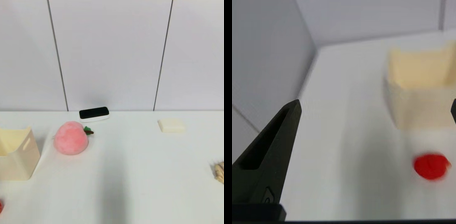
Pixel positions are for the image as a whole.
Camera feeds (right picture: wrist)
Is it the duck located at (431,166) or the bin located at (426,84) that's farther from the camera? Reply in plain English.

Of the duck located at (431,166) and the bin located at (426,84), the camera is farther from the bin.

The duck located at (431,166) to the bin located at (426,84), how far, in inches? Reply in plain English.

distance from the duck located at (431,166) to the bin located at (426,84) is roughly 6.3 in

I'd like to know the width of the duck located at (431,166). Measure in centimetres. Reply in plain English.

The width of the duck located at (431,166) is 4.8 cm.

